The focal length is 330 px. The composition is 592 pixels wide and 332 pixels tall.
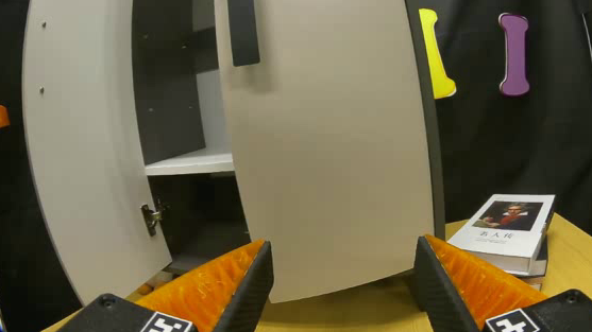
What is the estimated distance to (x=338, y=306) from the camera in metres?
0.518

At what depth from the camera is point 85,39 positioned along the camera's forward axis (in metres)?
0.363

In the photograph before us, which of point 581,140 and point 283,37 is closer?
point 283,37

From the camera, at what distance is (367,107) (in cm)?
32.4

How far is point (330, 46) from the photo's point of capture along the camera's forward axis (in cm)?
30.8

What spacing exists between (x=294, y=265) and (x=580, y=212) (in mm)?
1023

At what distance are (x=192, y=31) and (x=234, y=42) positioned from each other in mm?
525

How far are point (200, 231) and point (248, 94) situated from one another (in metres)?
0.474

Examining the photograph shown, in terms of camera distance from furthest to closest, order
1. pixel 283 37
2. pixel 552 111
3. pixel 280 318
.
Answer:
pixel 552 111 > pixel 280 318 > pixel 283 37

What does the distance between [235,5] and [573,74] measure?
0.959 meters

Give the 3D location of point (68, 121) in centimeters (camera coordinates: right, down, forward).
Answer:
(-31.7, -5.6, 34.6)

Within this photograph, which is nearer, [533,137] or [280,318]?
[280,318]

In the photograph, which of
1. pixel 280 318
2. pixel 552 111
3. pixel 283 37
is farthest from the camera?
pixel 552 111

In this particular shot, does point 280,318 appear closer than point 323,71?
No

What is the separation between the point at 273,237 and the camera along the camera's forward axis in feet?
1.114

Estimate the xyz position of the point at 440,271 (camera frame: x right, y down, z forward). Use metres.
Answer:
(0.056, 0.050, 0.113)

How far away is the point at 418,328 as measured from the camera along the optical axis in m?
0.403

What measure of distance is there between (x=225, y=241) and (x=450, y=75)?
0.700 m

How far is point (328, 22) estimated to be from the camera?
0.302 metres

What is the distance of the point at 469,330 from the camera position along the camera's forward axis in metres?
0.074

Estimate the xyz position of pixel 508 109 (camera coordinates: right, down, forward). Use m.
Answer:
(0.580, -0.163, 0.729)

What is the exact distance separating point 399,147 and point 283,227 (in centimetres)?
15.8

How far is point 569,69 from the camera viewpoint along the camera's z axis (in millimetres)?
636
